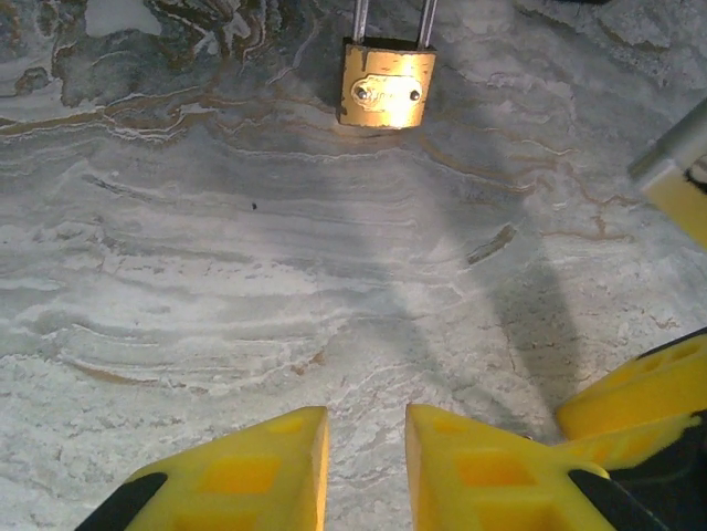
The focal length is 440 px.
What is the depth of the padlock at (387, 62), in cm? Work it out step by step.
Physical size: about 2.9 cm
Edges: (344, 59), (433, 66)
Size in the image = sqrt((433 - 344)^2 + (66 - 59)^2) = 89 px
Distance = focal length * physical size / size in the image = 440 * 2.9 / 89 = 14.3 cm
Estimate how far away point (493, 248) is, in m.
0.165
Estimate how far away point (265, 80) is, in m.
0.147
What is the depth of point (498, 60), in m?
0.172
